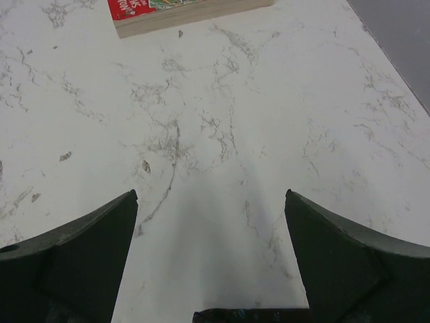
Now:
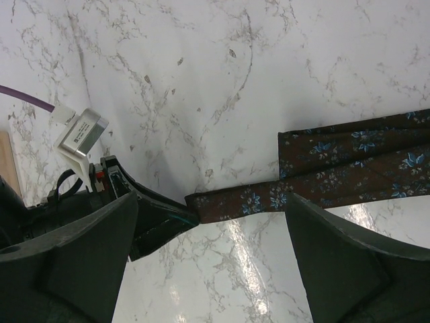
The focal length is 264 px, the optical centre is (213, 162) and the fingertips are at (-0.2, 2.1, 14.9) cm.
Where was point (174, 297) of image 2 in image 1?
out of view
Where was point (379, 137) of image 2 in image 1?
out of view
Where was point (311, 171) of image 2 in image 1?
out of view
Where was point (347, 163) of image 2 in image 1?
out of view
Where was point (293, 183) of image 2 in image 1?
out of view
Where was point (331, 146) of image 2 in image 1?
out of view
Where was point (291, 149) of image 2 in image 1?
out of view
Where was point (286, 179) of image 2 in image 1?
out of view
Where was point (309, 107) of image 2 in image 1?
[243, 271]
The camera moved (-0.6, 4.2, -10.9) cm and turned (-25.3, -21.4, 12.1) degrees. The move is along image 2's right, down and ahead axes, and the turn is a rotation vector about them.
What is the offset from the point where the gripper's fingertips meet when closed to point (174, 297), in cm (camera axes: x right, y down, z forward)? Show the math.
Same point in image 1: out of view, so can't triangulate
Estimated depth ≈ 35.6 cm
Right of the camera ≈ -5.4 cm
Down from the camera ≈ 18.4 cm
From the fingertips = (right, down, depth) − fingertips = (-5.4, 18.4, 35.6) − (-0.2, 2.1, 14.9) = (-5.2, 16.3, 20.7) cm
Between the fingers? no
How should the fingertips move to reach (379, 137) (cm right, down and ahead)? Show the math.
Same point in image 1: out of view, so can't triangulate
Estimated depth ≈ 24.4 cm
Right of the camera ≈ 15.6 cm
Down from the camera ≈ -2.3 cm
From the fingertips = (right, down, depth) − fingertips = (15.6, -2.3, 24.4) − (-0.2, 2.1, 14.9) = (15.8, -4.4, 9.5) cm
Between the fingers? no
